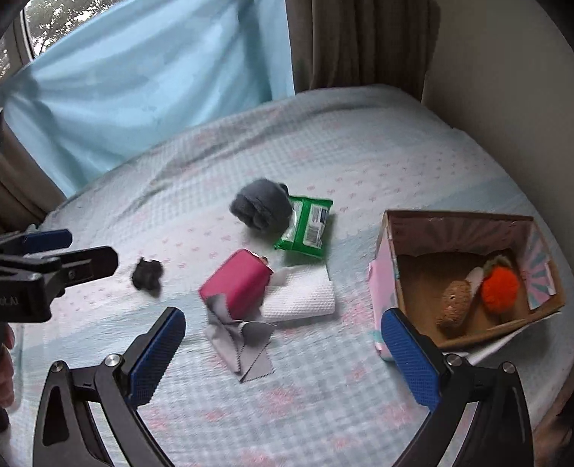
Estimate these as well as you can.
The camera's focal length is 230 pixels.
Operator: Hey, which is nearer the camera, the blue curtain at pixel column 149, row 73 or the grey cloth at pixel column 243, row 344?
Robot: The grey cloth.
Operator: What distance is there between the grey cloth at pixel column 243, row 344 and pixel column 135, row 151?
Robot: Approximately 94.2 centimetres.
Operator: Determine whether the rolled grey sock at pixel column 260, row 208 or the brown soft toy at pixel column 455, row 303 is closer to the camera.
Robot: The brown soft toy.
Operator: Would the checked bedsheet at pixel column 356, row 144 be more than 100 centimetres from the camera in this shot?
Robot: No.
